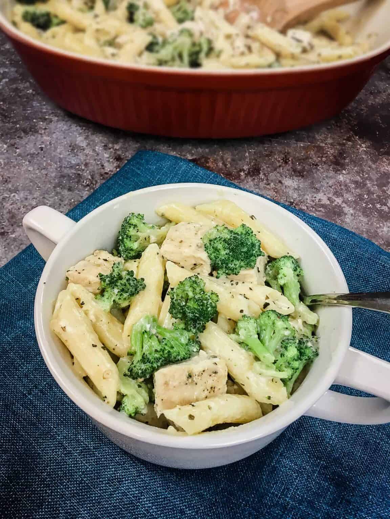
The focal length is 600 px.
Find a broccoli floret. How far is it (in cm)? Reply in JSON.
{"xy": [158, 347], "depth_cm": 23.7}
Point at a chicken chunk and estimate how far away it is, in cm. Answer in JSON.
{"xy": [189, 381], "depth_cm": 23.4}
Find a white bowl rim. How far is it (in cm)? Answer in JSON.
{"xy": [213, 437], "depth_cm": 21.6}
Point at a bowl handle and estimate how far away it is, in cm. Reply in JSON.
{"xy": [46, 228], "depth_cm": 26.9}
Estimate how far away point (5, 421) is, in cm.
29.0
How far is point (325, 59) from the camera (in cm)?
35.2
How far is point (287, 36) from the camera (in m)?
0.331
